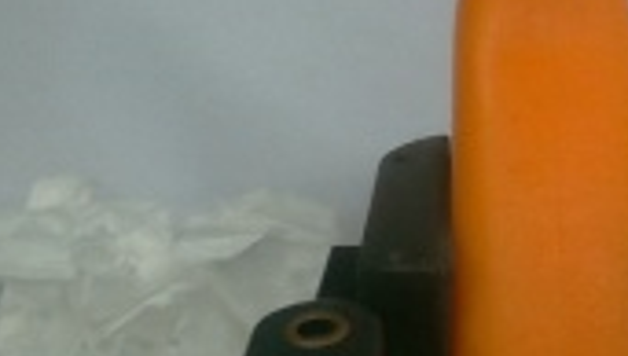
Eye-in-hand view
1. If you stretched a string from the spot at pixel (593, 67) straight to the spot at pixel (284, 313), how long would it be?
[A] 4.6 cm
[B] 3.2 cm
A
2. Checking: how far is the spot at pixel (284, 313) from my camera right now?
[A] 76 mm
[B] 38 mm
A
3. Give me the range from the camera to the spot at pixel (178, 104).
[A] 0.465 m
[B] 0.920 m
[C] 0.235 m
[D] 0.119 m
C
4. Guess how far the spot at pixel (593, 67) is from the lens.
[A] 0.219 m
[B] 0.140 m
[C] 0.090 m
C
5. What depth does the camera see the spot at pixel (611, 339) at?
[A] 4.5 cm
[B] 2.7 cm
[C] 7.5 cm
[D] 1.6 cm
C
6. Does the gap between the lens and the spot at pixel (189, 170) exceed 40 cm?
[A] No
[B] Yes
A
